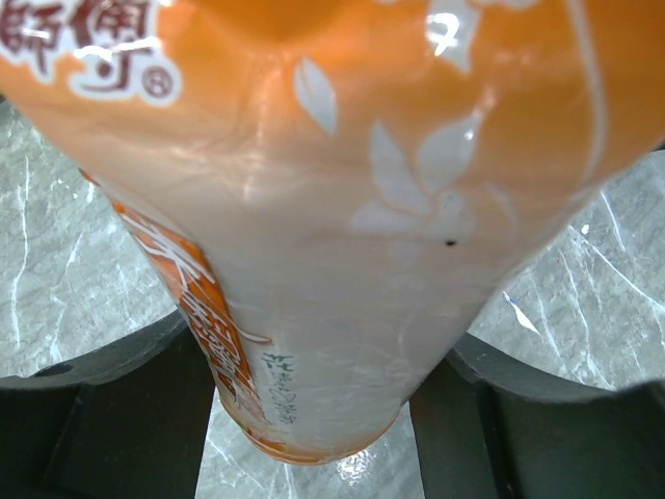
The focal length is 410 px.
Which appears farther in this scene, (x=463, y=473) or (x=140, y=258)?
(x=140, y=258)

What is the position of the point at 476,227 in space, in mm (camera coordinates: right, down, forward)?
(18, -3, 52)

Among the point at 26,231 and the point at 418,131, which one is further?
the point at 26,231

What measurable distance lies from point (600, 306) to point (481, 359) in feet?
0.86

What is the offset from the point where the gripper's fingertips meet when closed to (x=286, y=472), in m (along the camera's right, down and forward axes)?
(-0.022, 0.118, 0.100)

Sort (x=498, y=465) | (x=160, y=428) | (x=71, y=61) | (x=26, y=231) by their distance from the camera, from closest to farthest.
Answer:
(x=71, y=61)
(x=498, y=465)
(x=160, y=428)
(x=26, y=231)

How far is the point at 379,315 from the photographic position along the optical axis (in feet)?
0.22

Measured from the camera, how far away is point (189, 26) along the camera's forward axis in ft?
0.13

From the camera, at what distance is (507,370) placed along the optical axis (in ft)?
0.26

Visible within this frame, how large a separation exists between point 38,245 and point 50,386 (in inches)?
10.33

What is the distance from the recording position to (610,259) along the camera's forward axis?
0.30m

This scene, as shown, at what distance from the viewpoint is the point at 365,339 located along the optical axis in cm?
7.6

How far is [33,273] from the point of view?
0.27 m

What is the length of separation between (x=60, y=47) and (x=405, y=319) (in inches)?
2.34

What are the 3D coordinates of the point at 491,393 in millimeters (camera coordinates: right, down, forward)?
(25, 22, 64)

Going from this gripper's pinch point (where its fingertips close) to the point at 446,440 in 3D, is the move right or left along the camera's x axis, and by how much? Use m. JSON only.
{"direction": "right", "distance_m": 0.031}

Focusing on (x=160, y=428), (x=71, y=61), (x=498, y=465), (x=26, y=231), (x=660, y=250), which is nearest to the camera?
(x=71, y=61)

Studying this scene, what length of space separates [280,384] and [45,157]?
0.952 feet

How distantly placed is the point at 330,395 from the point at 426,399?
0.092 ft

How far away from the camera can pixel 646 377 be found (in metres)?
0.28

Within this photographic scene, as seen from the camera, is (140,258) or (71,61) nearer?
(71,61)

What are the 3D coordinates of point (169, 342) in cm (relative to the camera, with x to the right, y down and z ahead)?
(-3.8, 2.1, 9.5)

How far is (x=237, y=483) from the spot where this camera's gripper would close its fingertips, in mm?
165

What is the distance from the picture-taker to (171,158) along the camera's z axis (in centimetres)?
4.5

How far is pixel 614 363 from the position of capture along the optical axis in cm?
28.1

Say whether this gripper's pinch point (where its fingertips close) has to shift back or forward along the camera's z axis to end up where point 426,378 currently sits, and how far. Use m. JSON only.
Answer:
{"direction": "back", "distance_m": 0.043}

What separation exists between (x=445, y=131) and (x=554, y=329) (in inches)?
11.30
